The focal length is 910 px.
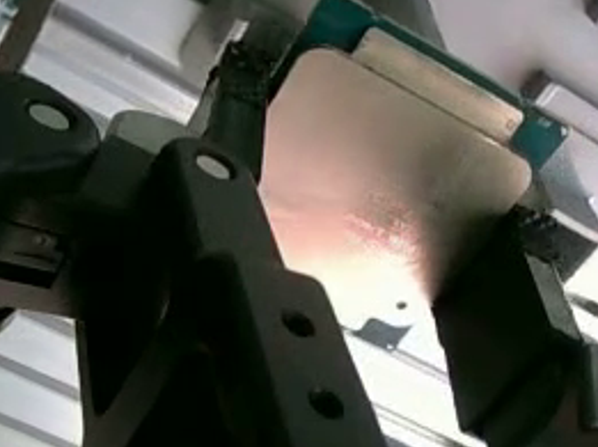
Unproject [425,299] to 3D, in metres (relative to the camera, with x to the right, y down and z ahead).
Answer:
(0.022, 0.013, 0.157)

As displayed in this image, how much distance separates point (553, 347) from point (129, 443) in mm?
60

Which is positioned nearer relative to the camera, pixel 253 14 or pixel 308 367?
pixel 308 367

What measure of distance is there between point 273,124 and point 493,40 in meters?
0.28

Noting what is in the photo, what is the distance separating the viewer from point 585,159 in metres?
0.43

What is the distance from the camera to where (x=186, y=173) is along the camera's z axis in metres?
0.11

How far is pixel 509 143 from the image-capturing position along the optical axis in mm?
142

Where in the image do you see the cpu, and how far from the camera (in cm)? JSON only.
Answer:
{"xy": [388, 182], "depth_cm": 14.6}

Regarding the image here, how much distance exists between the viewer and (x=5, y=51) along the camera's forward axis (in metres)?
0.39

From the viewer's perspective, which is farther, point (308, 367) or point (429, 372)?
point (429, 372)

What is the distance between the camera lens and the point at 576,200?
432 millimetres

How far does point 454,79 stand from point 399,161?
1.6 centimetres

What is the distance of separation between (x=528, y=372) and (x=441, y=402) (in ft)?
1.33

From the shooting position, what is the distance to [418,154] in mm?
143

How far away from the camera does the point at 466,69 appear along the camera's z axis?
0.456ft

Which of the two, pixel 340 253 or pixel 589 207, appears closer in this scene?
pixel 340 253

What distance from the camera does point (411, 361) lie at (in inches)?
19.92

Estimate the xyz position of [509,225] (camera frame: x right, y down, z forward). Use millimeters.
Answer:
(34, 0, 146)
